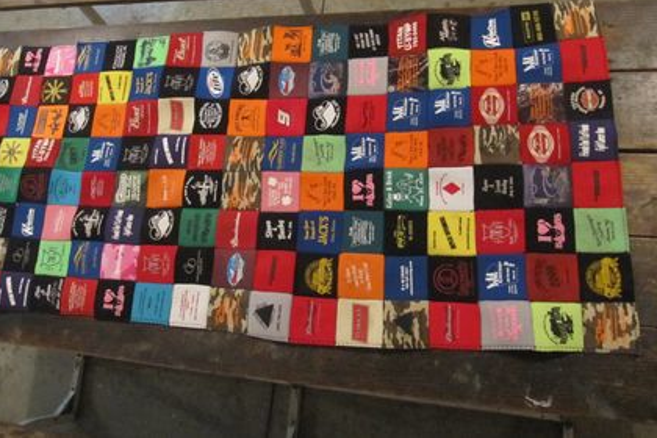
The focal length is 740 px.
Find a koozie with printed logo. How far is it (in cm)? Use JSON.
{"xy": [601, 230], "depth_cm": 139.8}
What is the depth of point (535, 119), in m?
1.49
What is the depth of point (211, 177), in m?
1.62
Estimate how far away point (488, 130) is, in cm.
150.9
